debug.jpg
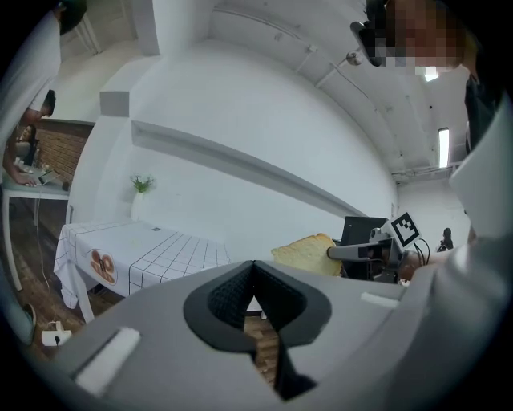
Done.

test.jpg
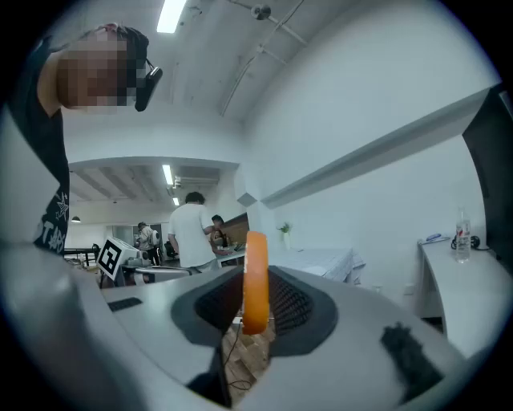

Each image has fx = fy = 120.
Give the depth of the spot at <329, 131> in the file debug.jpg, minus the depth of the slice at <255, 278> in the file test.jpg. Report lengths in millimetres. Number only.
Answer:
1153
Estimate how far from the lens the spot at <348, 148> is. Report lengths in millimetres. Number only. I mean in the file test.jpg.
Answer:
728
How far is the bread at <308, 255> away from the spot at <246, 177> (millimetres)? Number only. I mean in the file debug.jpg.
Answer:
883
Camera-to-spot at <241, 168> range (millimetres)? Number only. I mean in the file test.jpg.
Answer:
1842
